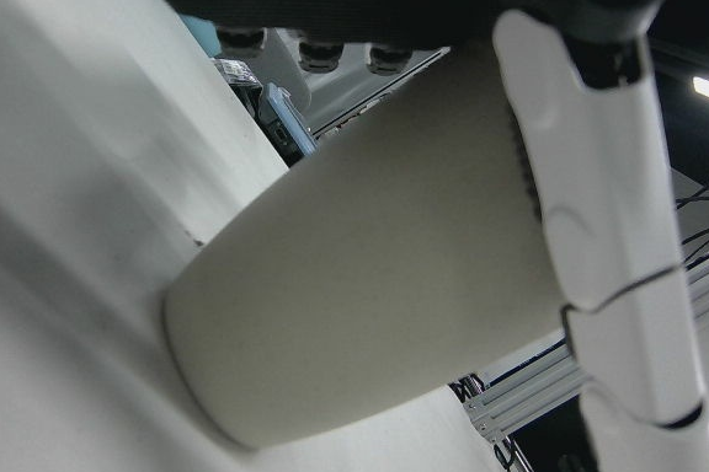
4.4 cm of clearance, enough for the cup? (yes/no)
Answer: no
Depth reading at the cup? A rough figure will do.
Answer: 11 cm
